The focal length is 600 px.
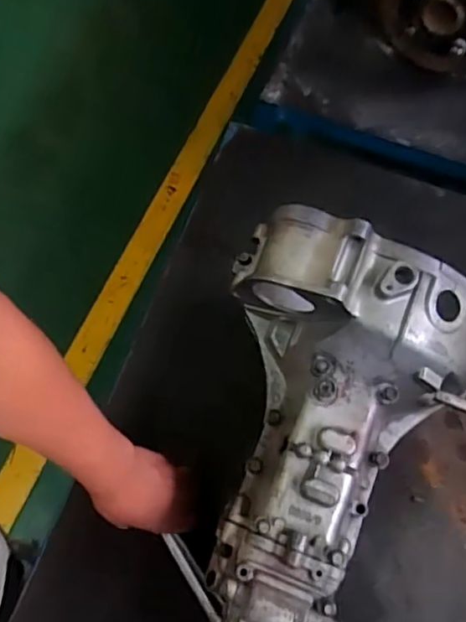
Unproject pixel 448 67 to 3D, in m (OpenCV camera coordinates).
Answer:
(0.371, -0.418, 1.023)

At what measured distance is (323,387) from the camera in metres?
0.572

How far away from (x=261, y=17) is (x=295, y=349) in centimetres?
174.8

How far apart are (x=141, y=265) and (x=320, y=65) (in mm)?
714

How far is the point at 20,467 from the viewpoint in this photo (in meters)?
1.333

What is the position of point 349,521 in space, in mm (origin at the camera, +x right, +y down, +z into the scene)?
(119, 214, 604)

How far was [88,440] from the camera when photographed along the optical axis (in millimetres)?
515

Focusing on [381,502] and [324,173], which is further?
[324,173]

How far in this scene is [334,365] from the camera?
0.598 meters

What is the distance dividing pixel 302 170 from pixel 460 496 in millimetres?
556

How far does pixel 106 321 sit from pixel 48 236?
65.2 centimetres

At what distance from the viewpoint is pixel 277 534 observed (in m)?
0.548

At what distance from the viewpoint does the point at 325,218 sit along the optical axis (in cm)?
57.7

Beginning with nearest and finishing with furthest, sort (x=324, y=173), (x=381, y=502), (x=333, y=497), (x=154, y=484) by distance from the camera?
(x=333, y=497) < (x=154, y=484) < (x=381, y=502) < (x=324, y=173)

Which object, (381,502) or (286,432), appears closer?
(286,432)

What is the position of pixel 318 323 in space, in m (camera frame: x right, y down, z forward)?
(0.086, 0.013, 0.598)

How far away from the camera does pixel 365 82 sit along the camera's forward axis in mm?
1116

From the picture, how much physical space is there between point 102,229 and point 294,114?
1.127 metres

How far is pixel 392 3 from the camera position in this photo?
3.311 ft

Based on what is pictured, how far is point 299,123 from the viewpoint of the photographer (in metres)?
1.031

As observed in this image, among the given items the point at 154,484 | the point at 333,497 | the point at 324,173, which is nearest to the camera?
the point at 333,497

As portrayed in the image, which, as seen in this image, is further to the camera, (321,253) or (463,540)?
(463,540)

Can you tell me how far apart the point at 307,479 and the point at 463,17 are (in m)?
0.791
